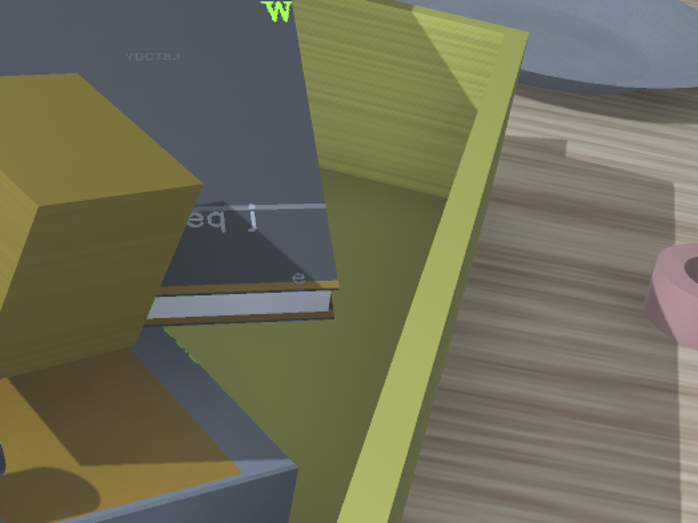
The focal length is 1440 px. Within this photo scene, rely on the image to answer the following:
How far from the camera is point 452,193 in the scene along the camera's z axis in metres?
0.405

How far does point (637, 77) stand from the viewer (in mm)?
756

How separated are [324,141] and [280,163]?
184 mm

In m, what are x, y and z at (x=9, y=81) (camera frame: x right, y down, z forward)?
(-0.077, -0.041, 0.331)

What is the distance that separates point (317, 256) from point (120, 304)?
2.42 inches

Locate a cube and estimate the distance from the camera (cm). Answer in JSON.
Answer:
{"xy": [21, 221], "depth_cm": 29.6}

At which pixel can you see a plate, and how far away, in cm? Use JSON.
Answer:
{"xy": [557, 15], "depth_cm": 83.2}

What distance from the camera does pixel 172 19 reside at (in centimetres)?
43.0

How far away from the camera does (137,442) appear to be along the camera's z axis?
34.6 cm

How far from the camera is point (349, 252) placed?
1.713ft

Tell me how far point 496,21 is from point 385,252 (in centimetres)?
30.9

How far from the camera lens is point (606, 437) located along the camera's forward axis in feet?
1.465

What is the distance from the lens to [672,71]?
2.501 ft

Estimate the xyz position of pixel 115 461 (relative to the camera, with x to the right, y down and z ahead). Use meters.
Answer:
(-0.054, 0.046, 0.338)

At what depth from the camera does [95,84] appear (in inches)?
16.08
